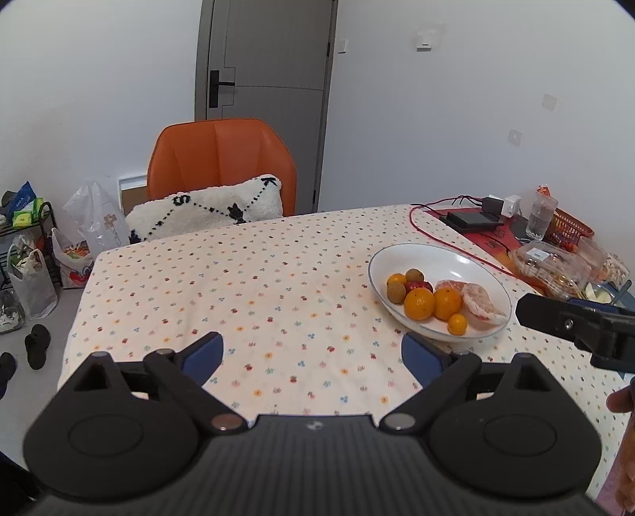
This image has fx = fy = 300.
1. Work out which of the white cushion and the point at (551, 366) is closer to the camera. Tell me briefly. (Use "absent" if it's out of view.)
Pretty sure it's the point at (551, 366).
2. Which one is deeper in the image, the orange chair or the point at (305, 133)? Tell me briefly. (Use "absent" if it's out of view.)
The point at (305, 133) is deeper.
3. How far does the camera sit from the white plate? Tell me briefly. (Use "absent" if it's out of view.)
16.9 inches or so.
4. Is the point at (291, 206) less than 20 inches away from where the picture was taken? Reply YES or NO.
NO
